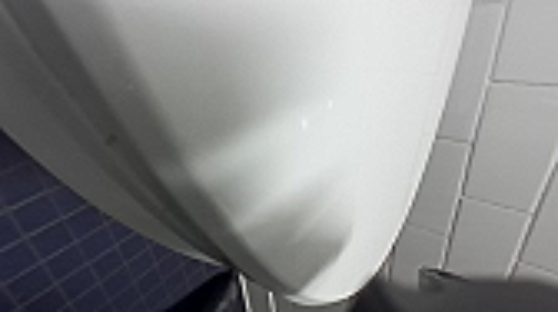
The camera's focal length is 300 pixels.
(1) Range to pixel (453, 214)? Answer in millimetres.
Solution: Somewhere near 407 millimetres.
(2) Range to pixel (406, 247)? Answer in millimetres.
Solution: Somewhere near 483 millimetres.
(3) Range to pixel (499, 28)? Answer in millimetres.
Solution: Somewhere near 286 millimetres.
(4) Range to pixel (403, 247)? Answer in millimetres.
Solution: Somewhere near 489 millimetres.
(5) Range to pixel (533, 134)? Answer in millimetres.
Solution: Somewhere near 309 millimetres.
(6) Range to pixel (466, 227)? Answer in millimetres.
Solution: Somewhere near 403 millimetres.
